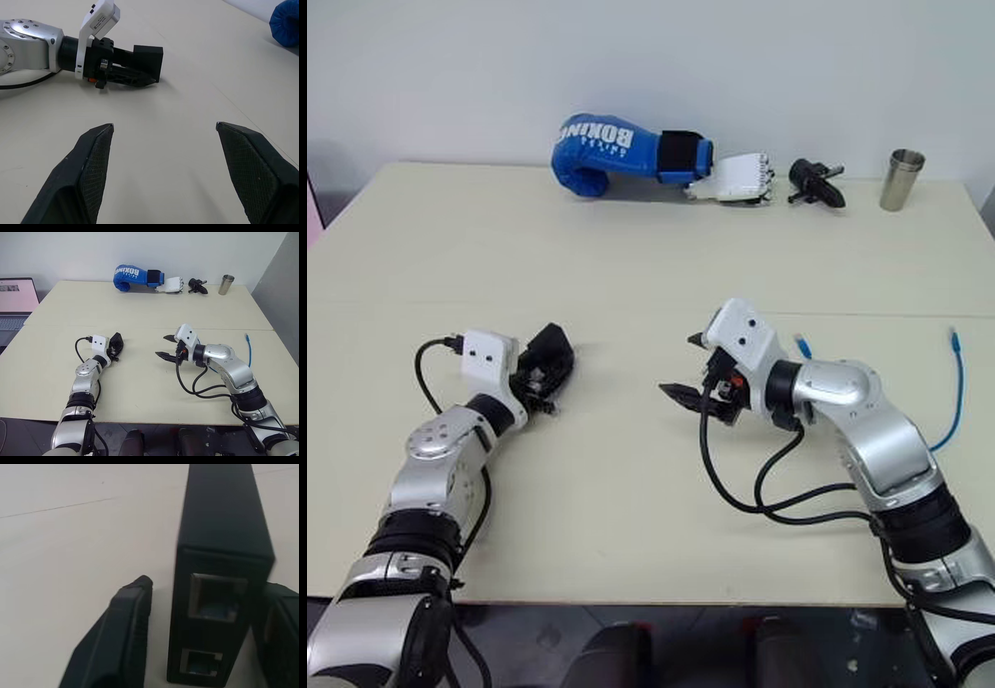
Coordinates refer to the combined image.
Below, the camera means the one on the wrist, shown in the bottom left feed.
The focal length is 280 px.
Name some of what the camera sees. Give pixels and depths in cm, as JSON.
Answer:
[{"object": "small black box", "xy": [220, 584], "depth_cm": 6.6}]

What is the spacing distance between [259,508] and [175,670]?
0.183 ft

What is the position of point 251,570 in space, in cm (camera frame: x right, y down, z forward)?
(2.4, -0.1, 6.2)

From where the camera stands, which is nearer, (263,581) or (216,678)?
(263,581)

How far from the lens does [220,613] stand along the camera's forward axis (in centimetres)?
6.9

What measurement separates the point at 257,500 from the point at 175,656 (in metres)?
0.053

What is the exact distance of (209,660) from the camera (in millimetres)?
80

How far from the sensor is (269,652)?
77 millimetres

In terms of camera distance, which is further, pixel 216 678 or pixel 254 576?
pixel 216 678

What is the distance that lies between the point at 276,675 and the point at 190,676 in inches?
1.03

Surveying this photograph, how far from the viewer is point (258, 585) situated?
0.208 feet

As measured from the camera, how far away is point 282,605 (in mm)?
71

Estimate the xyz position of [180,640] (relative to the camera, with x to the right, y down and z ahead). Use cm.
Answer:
(0.9, 1.8, 7.7)

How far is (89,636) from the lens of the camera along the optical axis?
0.237 ft

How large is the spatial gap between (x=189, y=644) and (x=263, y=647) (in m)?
0.023

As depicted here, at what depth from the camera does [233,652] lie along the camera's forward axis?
7.7 cm

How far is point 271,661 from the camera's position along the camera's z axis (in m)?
0.075
